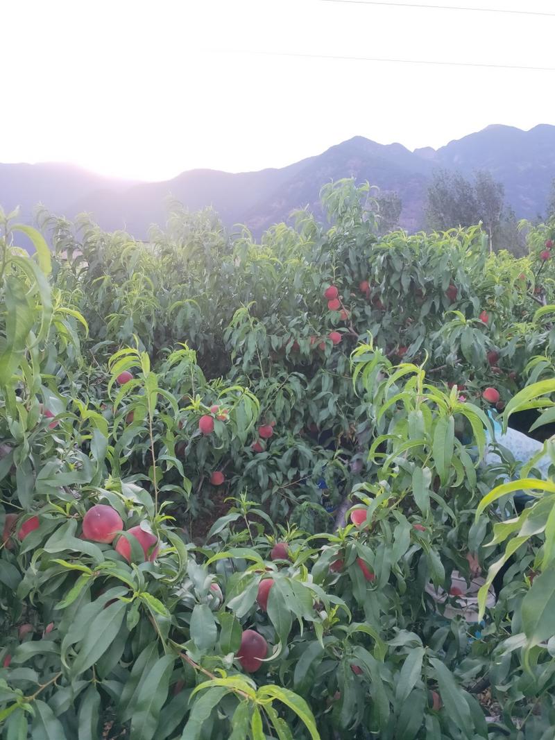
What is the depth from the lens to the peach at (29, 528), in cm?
86.1
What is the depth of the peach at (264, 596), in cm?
94.7
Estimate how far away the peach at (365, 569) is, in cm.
106.8
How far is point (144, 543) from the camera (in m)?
0.868
